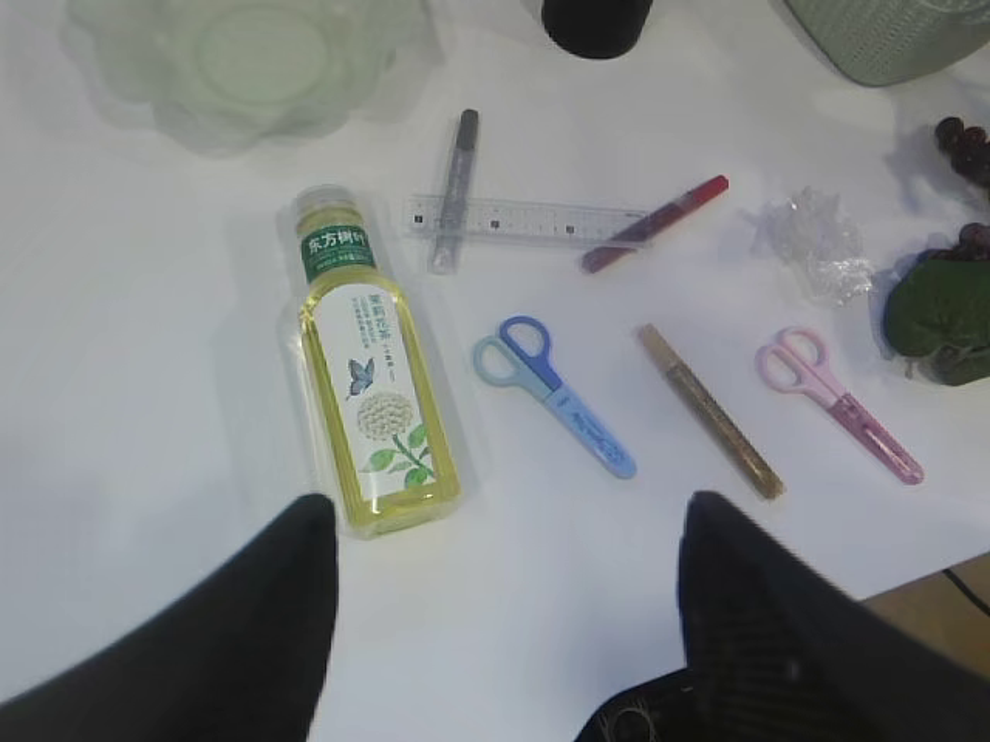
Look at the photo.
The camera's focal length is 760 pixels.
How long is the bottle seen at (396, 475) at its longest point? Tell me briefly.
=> The maximum extent of the bottle seen at (396, 475) is roughly 202mm.
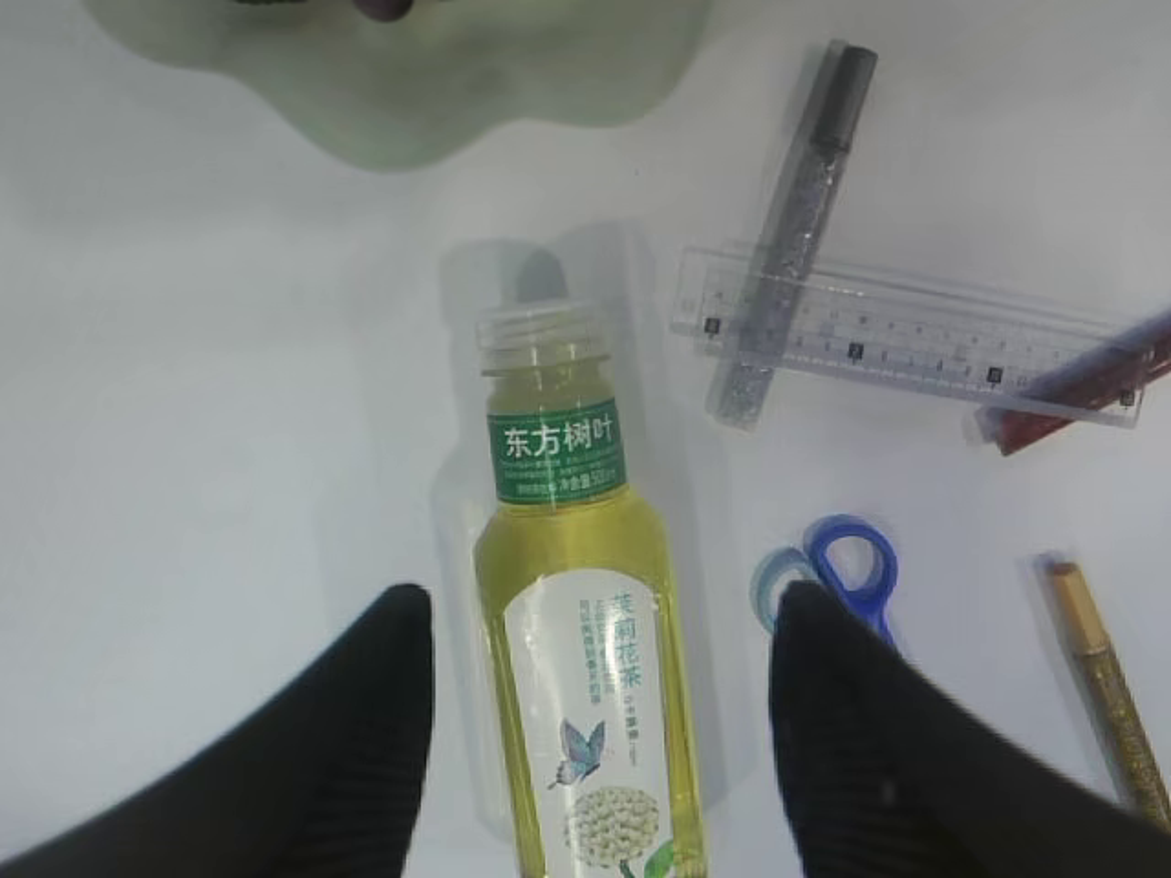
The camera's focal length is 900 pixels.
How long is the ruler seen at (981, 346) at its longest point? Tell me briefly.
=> The maximum extent of the ruler seen at (981, 346) is roughly 168mm.
